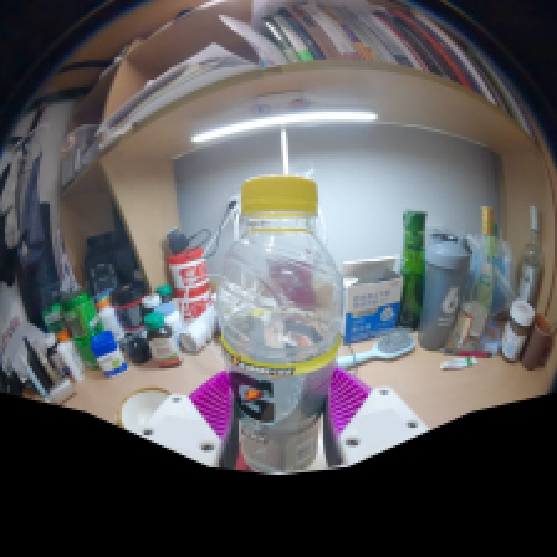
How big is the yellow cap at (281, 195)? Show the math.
Physical size ≈ 3.2 cm
Edge pixels: (242, 195), (317, 195)
Apparent size = 317 - 242 = 75 px
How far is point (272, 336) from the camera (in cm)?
8.2
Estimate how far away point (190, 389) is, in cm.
32.3
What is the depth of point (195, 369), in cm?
37.7
